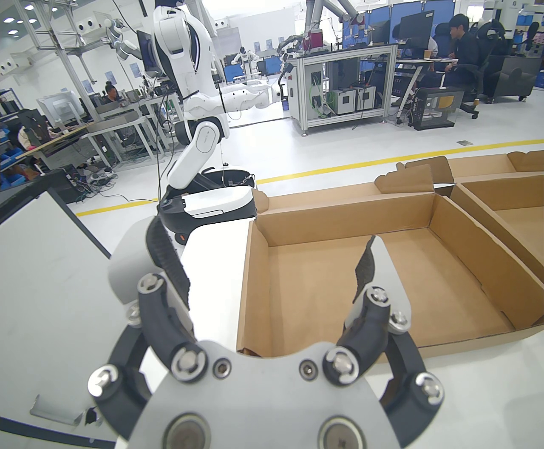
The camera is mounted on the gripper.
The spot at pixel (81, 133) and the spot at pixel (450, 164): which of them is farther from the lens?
The spot at pixel (81, 133).
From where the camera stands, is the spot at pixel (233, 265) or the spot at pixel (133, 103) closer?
The spot at pixel (233, 265).
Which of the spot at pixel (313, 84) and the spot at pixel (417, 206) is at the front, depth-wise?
The spot at pixel (417, 206).
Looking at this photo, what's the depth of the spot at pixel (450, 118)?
2.59 metres.
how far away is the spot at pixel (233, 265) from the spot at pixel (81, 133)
4.41 metres.
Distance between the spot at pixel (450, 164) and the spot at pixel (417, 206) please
0.33 metres.
